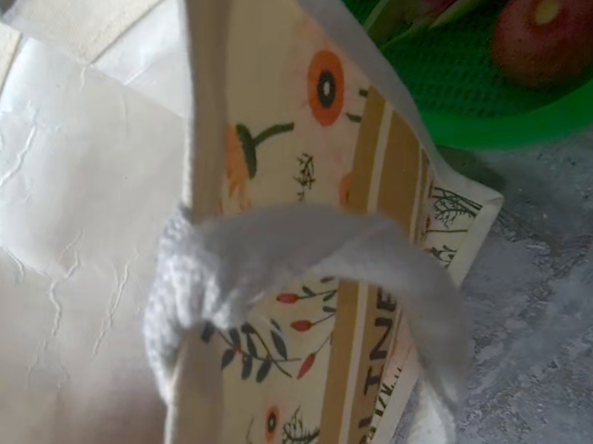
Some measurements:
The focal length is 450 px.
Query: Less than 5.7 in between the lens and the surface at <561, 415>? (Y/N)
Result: N.
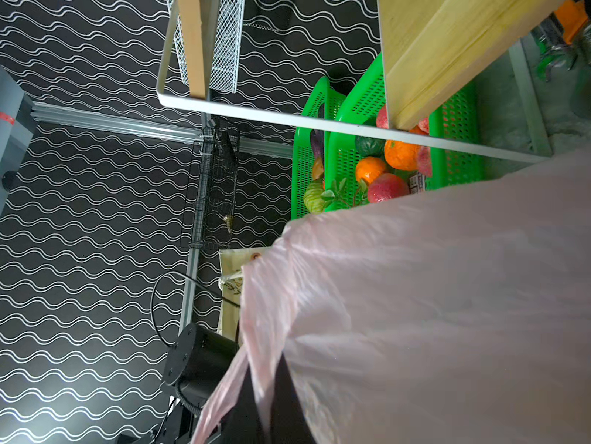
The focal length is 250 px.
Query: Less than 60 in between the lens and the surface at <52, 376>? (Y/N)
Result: Y.
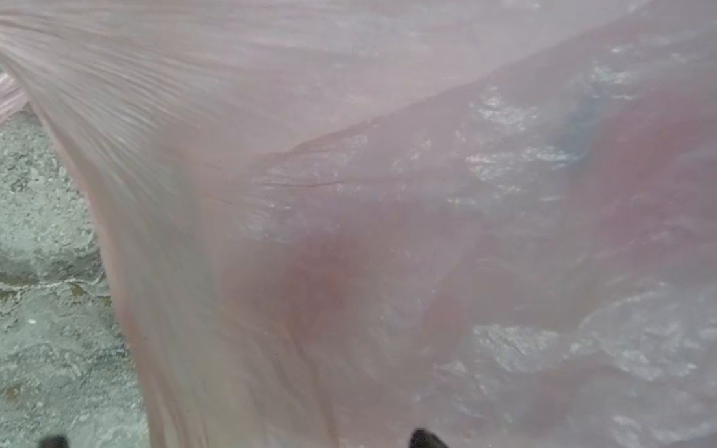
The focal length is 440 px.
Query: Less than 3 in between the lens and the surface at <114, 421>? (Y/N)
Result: N.
